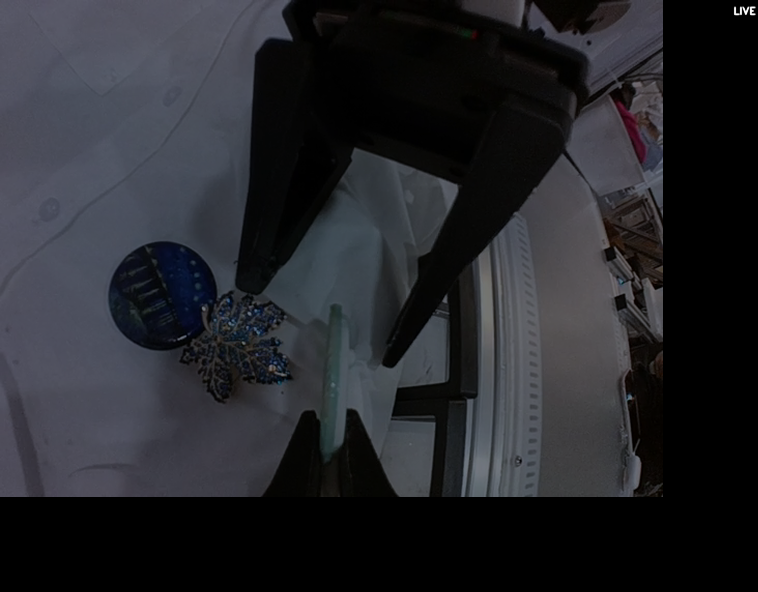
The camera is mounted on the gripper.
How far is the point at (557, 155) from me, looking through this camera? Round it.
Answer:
approx. 0.07 m
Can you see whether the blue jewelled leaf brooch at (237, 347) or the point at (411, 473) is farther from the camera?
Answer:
the point at (411, 473)
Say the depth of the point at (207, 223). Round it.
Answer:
approx. 0.17 m
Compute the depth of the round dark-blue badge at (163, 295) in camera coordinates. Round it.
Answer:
approx. 0.13 m
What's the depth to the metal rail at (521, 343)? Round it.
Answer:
approx. 0.30 m
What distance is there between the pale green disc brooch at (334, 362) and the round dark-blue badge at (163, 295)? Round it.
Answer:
approx. 0.08 m
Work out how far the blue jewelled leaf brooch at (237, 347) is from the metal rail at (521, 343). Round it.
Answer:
approx. 0.29 m
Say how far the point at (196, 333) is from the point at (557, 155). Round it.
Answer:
approx. 0.13 m
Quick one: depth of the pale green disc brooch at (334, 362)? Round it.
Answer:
approx. 0.08 m
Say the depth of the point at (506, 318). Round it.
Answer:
approx. 0.30 m
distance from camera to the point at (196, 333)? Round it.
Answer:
approx. 0.13 m
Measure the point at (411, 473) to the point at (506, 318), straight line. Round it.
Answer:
approx. 0.18 m
